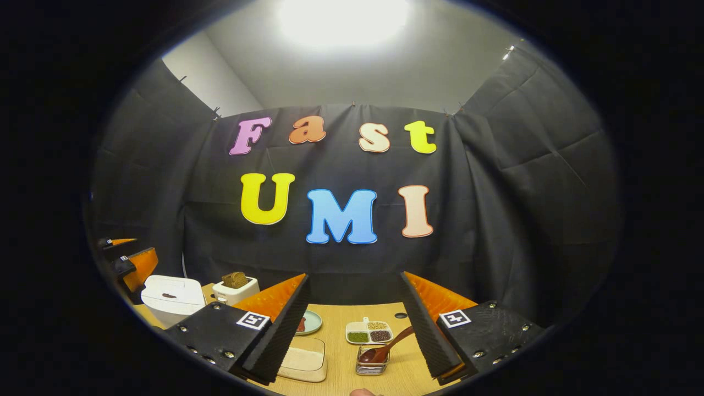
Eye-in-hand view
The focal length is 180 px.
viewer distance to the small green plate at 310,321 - 51.9 centimetres
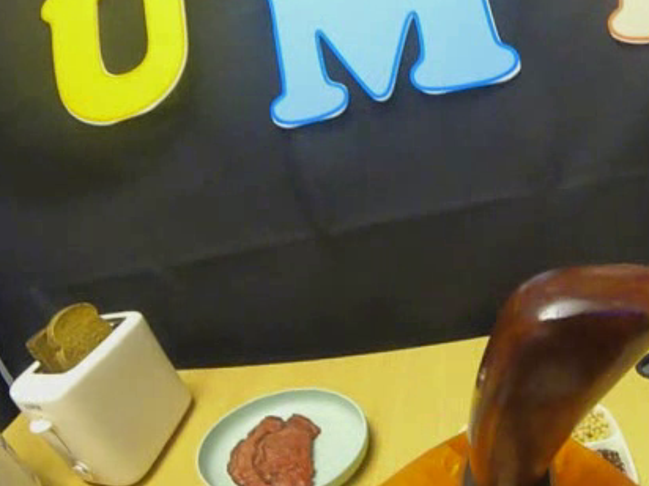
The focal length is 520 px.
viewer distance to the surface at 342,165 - 67.8 centimetres
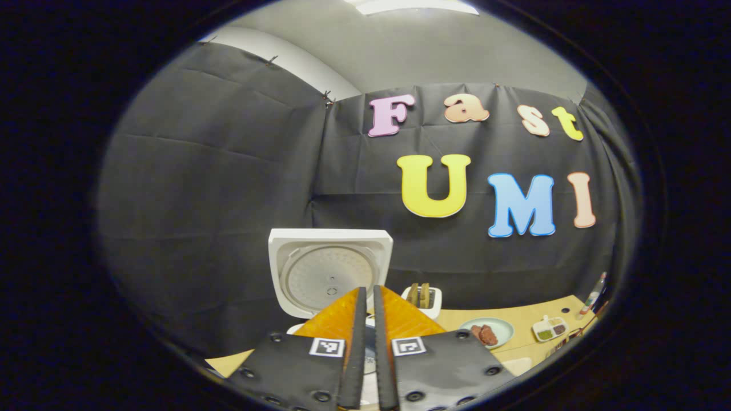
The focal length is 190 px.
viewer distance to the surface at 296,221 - 98.6 centimetres
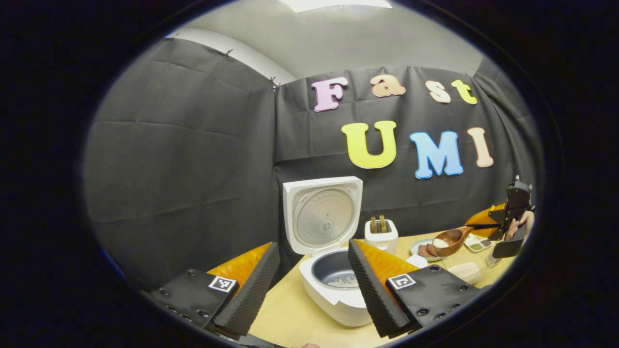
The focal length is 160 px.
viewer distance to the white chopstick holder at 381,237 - 51.1 centimetres
